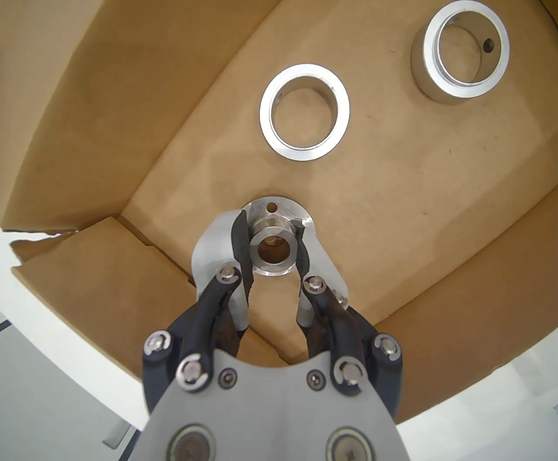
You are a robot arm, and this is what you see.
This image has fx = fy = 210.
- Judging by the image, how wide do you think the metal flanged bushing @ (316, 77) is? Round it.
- About 5 cm.
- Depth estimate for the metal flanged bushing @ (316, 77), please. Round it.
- About 11 cm.
